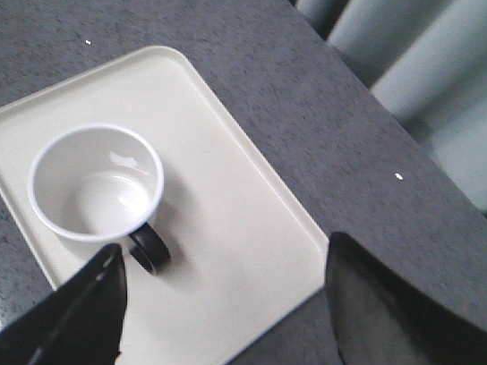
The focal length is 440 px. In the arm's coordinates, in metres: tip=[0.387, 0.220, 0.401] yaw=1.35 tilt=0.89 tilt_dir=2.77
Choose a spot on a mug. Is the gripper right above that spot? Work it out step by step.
Mug: at (96, 179)
Where the gripper would land: (172, 361)
Error right in the picture: about -0.078 m
Error up in the picture: about 0.152 m
Picture right, in the arm's axes = (cos(yaw), sin(yaw)) = (cos(1.35), sin(1.35)) = (0.219, 0.976)
Picture up, in the arm's axes = (-sin(yaw), cos(yaw)) = (-0.976, 0.219)
Move = error right * picture right + error up * picture up = -0.078 * (0.219, 0.976) + 0.152 * (-0.976, 0.219) = (-0.165, -0.043) m
Goal = tip + move = (0.387, 0.220) + (-0.165, -0.043) = (0.222, 0.177) m
Length of the move = sqrt((-0.165)^2 + (-0.043)^2) = 0.171 m
Lined up (within 0.02 m)? 0.171 >= 0.02, so no
